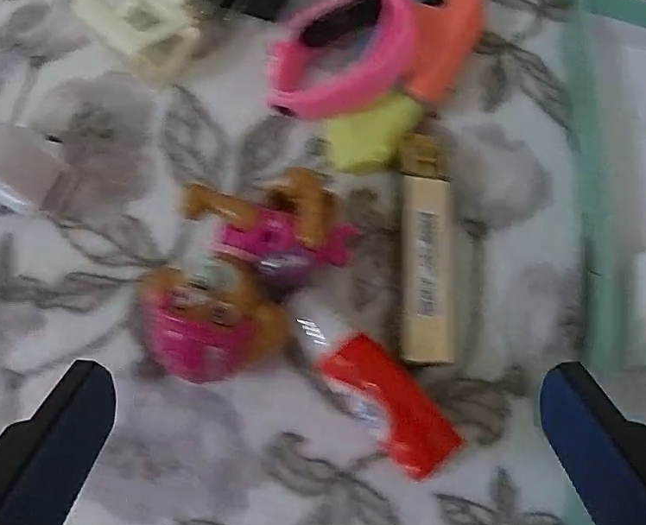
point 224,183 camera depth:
20.1cm
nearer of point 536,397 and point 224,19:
point 536,397
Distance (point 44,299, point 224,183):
8.6cm
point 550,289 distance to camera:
18.9cm
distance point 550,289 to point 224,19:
18.2cm
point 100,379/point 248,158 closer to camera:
point 100,379
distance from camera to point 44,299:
18.9cm
